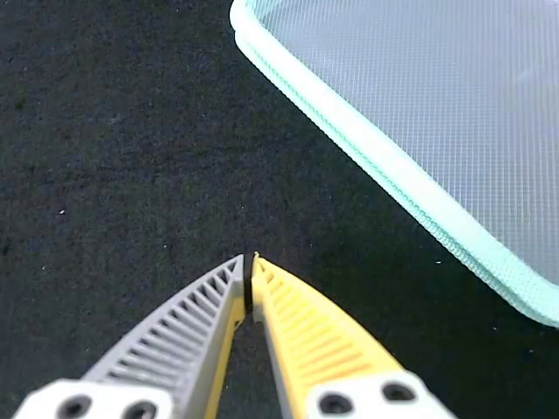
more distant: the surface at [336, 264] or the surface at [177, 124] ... the surface at [177, 124]
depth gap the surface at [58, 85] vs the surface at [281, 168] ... 2 inches
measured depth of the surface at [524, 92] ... 7 inches
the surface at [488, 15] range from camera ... 8 inches
